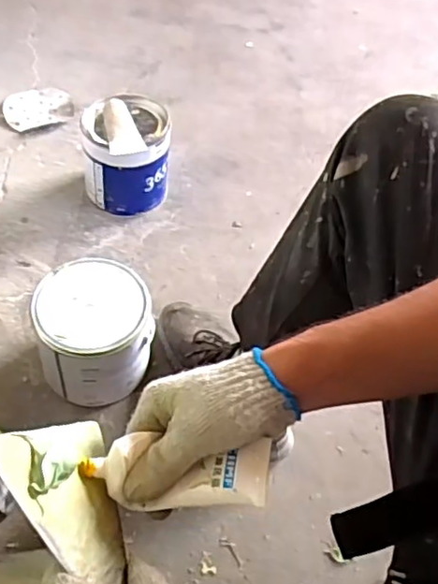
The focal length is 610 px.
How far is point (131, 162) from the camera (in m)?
0.997
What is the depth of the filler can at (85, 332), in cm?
84.8
